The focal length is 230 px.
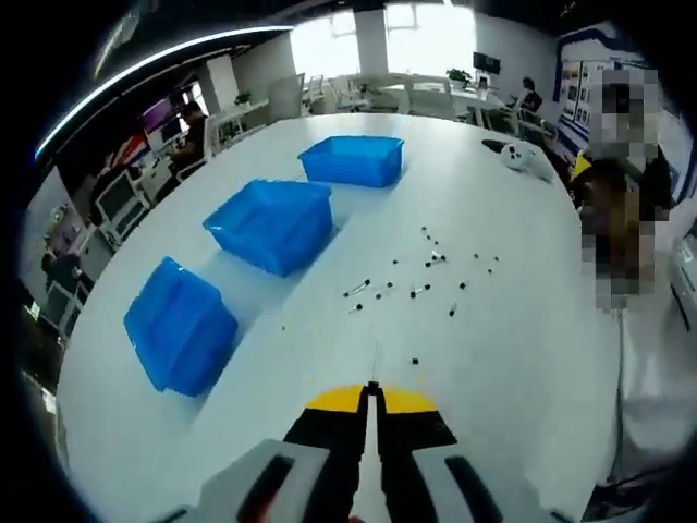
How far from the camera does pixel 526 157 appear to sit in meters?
0.39

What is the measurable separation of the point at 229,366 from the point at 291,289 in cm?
11.2

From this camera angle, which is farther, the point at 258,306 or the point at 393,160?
the point at 393,160

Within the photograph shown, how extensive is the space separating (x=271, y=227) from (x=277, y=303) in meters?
0.14

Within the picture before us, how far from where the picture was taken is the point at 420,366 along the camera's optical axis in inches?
7.39

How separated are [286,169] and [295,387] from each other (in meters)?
0.47

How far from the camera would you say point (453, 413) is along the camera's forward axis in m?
0.16

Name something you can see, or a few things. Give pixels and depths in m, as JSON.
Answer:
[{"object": "white table", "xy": [523, 327], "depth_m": 0.195}, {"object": "small dark resistors", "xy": [427, 287], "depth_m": 0.237}]

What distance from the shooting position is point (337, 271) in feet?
0.85

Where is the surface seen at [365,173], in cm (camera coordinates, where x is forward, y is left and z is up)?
(35.6, 0.2, 18.2)

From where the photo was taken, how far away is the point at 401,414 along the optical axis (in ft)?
0.27

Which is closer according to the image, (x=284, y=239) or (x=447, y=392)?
(x=447, y=392)

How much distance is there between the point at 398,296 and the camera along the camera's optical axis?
0.765ft

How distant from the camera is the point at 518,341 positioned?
7.36 inches

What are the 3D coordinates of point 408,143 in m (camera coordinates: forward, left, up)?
(0.500, -0.107, 0.352)

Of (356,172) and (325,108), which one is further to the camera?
(325,108)

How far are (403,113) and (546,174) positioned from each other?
181.1 cm

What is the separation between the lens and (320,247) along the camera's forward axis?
0.29 metres
